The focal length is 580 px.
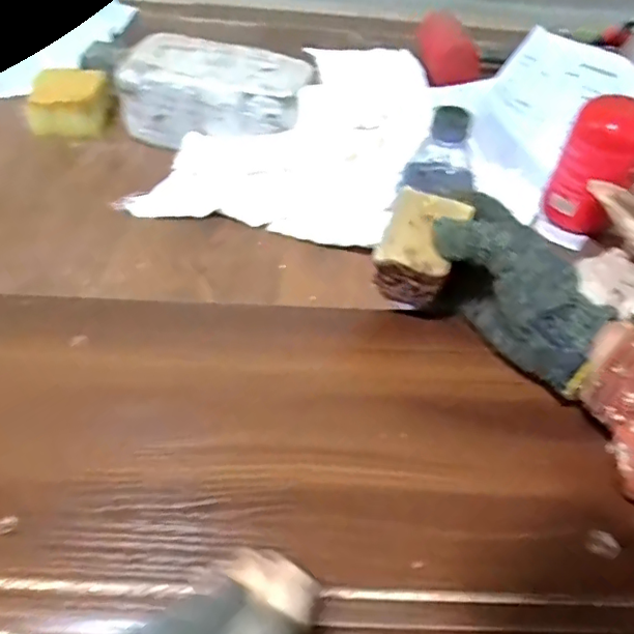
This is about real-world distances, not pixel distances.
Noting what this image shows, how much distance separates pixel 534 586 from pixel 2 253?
1.854ft

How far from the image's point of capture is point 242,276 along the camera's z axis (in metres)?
0.592

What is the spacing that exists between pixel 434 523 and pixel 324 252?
351mm

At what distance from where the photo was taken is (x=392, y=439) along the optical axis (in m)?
0.347

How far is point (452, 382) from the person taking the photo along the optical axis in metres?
0.381

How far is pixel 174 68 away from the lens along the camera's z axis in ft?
2.257

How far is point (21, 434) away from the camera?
0.342m

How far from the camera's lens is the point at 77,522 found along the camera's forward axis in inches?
12.12

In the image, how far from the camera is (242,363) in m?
0.379

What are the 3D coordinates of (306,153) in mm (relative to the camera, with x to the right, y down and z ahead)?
(-12, -187, 662)

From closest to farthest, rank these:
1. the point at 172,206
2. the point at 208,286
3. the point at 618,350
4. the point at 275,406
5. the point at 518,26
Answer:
the point at 618,350
the point at 275,406
the point at 208,286
the point at 172,206
the point at 518,26

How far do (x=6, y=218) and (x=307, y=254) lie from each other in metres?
0.326

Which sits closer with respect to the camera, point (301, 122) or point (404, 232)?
point (404, 232)

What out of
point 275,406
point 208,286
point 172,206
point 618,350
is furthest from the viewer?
point 172,206

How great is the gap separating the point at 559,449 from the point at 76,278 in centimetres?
46.1

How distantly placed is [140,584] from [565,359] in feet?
0.859

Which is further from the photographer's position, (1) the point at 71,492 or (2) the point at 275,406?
(2) the point at 275,406

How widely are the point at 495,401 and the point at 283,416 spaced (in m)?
0.138

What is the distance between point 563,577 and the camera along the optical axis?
11.67 inches

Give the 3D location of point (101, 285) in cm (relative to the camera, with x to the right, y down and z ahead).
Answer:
(-21.3, -3.1, 56.9)

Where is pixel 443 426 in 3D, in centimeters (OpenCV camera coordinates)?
(7.9, 6.8, 35.9)

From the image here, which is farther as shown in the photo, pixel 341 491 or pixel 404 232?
pixel 404 232

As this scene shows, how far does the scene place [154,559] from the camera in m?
0.294
